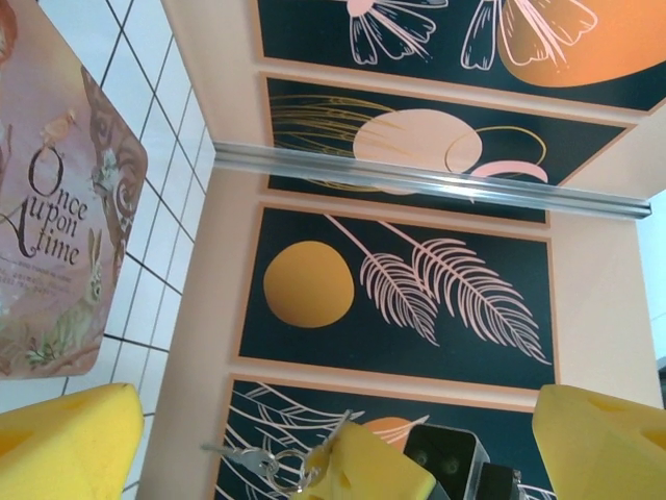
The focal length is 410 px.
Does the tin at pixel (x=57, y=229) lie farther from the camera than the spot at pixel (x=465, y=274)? nope
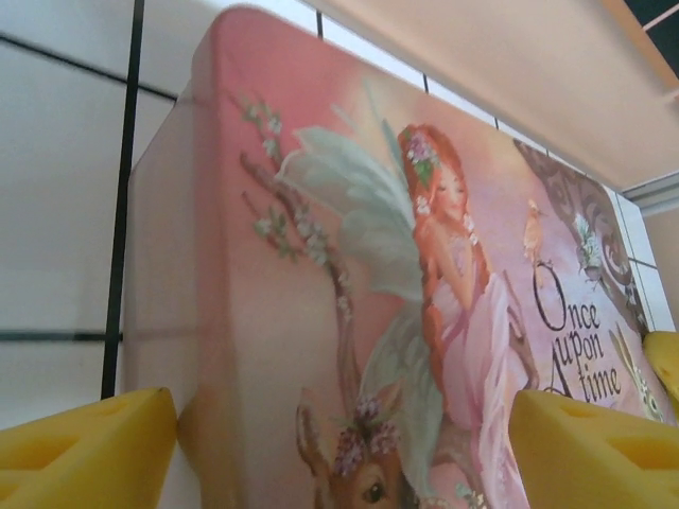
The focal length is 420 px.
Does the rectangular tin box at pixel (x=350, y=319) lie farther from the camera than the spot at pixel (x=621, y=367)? nope
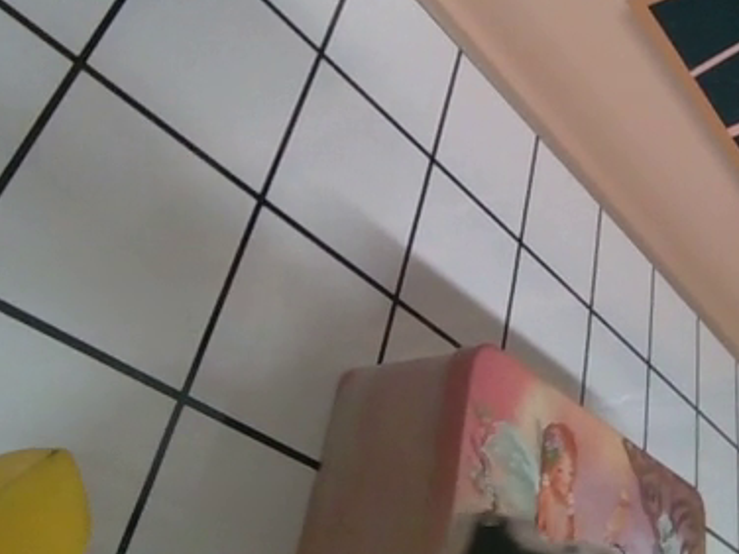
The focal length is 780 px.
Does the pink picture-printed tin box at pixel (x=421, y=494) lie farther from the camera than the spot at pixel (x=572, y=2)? nope
